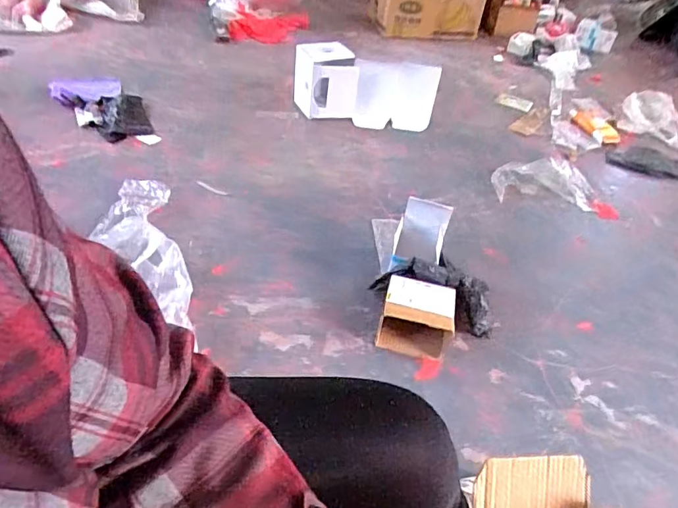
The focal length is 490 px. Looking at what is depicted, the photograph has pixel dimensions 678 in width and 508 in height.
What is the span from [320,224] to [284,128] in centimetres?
47.1

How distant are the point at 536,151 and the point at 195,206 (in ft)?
3.392

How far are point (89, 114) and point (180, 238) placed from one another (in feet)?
2.326

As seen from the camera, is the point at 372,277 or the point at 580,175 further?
the point at 580,175

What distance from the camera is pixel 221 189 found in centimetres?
128.6

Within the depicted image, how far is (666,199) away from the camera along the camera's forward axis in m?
1.432

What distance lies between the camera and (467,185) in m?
1.363

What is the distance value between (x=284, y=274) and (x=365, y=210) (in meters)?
0.300

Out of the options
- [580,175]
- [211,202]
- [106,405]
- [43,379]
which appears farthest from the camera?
[580,175]

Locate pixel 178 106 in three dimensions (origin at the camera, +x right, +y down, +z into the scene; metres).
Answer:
(-0.539, -0.495, 1.628)

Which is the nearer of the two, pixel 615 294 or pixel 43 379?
pixel 43 379

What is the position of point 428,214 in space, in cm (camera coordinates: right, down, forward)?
(19.1, -8.5, 103.5)

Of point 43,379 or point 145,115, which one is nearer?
point 43,379

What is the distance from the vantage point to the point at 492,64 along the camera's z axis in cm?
199.2

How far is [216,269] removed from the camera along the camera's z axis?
43.16 inches

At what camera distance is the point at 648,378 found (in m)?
0.962

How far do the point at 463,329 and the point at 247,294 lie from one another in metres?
0.455

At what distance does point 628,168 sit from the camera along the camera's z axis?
60.14 inches

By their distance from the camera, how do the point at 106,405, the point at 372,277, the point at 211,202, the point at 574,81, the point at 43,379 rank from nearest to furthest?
the point at 43,379 → the point at 106,405 → the point at 372,277 → the point at 211,202 → the point at 574,81

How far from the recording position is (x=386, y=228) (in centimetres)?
119.6

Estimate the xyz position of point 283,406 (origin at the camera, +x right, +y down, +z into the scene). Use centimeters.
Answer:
(-4.5, 12.4, 39.5)

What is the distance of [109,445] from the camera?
0.794 feet

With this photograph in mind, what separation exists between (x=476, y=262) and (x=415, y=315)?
33.3 cm
